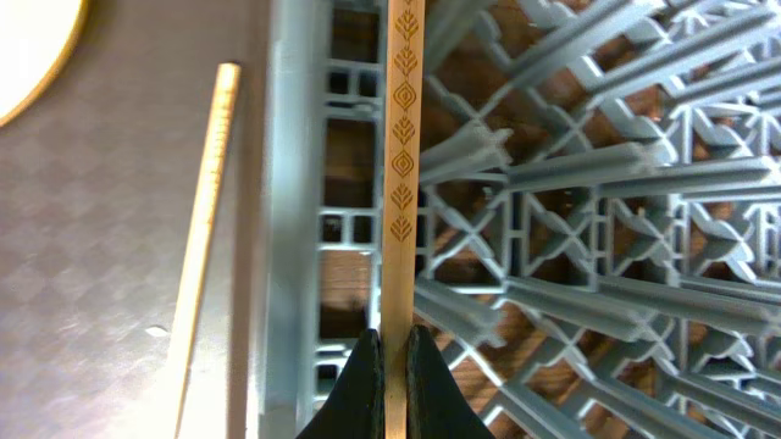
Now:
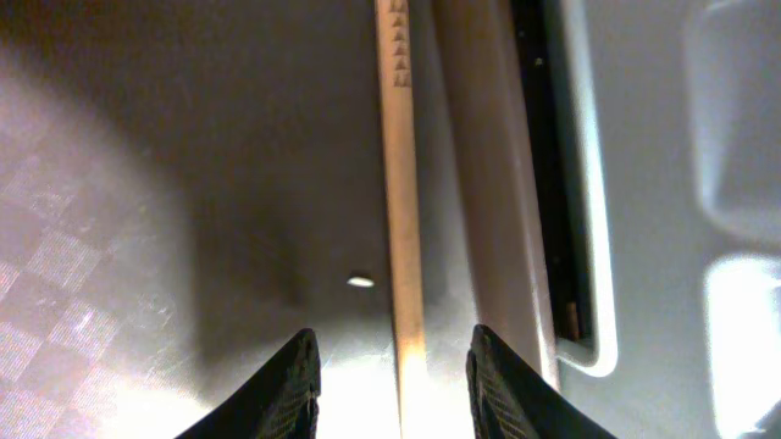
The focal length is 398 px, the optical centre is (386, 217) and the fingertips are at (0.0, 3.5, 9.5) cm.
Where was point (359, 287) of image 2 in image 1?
[154, 333]
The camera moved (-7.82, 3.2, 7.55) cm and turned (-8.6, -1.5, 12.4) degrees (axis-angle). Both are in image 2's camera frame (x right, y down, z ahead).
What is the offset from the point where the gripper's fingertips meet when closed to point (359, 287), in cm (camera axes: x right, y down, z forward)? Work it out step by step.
Match in image 1: (154, 333)
Lens distortion: small
Without the rotation = (154, 333) rotated by (8.6, 1.5, -12.4) degrees = (199, 313)
Parallax in x = 199 − 359 = -160 px
Pixels from centre = 199 − 386 = -187 px
Depth = (focal length × move right − pixels from centre × move ahead) ÷ parallax = (398 × (-7.82) − (-187) × 7.55) ÷ (-160) = (-3112.36 − (-1411.85)) ÷ (-160) = -1700.51 ÷ (-160) = 10.6 cm
Right of the camera = (x − centre x) × depth ÷ focal length = (359 − 386) × 10.6 ÷ 398 = -0.7 cm
Down from the camera = (y − centre y) × depth ÷ focal length = (287 − 217) × 10.6 ÷ 398 = 1.9 cm
Offset = (right, down, depth) − fingertips = (-0.7, 1.9, 10.6) − (0.0, 3.5, 9.5) = (-0.7, -1.6, 1.1) cm
If I closed now, would that point be between the fingertips? no
